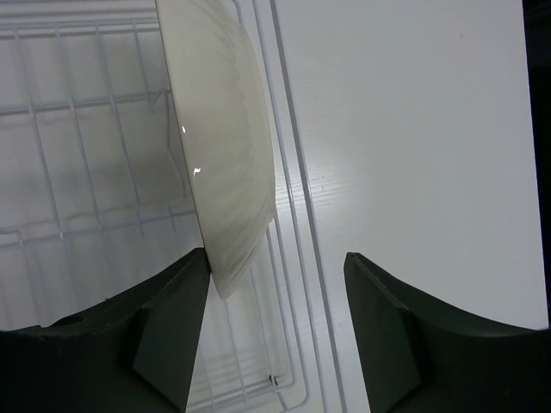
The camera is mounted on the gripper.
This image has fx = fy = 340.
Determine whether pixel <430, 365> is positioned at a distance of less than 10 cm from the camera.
Yep
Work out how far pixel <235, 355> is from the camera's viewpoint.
34 cm
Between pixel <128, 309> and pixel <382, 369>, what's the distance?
7 cm
